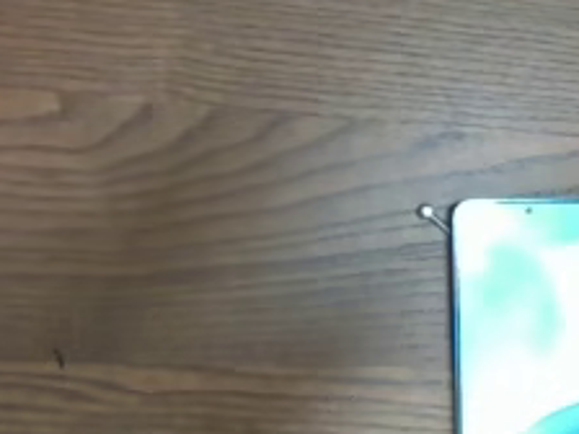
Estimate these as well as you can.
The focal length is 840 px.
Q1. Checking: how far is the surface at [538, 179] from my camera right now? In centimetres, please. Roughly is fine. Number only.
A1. 41

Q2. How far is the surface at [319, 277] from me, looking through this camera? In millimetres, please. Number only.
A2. 411

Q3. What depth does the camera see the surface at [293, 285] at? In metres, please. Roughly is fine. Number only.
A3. 0.41

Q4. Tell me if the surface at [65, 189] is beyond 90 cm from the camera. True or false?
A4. False

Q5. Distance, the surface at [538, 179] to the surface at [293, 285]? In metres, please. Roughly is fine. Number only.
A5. 0.13

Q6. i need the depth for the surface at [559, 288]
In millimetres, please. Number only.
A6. 397

